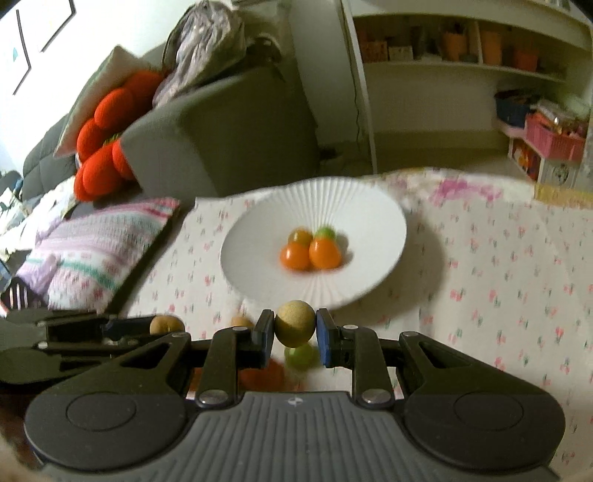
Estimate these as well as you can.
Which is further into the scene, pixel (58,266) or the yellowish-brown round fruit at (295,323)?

Pixel (58,266).

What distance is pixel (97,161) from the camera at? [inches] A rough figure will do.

20 inches.

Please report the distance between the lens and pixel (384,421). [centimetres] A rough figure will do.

5 centimetres.

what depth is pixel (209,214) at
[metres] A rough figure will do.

0.45 metres.

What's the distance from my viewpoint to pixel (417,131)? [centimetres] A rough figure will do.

110 centimetres.

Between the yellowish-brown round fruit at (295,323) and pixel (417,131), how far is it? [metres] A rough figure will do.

1.27 metres.

